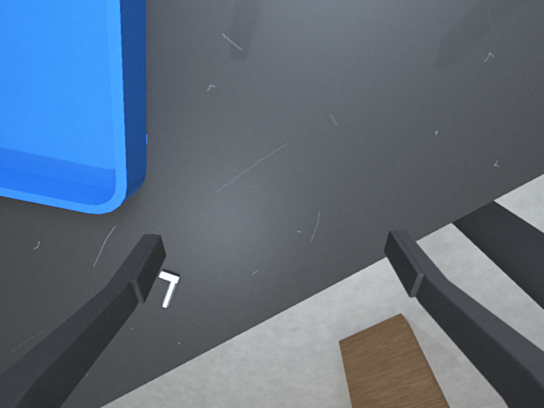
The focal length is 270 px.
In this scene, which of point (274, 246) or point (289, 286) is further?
point (289, 286)

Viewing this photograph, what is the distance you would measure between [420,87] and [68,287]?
0.36 m

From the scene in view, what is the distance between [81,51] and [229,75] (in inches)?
3.73

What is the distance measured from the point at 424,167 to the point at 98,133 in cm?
24.3

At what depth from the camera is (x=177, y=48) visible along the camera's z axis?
172 mm

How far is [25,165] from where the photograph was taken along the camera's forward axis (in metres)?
0.21

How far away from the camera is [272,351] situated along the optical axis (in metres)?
1.41

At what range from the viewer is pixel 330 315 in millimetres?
1267

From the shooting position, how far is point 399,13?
160 mm

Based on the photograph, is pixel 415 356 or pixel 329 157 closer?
pixel 329 157

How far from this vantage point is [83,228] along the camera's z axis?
0.786 feet

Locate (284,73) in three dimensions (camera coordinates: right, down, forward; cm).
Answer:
(0.8, -8.6, 17.7)

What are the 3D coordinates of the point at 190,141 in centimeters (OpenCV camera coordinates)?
(-6.0, -4.6, 20.0)

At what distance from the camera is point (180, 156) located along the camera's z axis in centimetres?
20.6

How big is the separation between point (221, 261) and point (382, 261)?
101.2cm

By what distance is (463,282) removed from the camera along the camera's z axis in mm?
1145

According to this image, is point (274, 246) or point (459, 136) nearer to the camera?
point (459, 136)
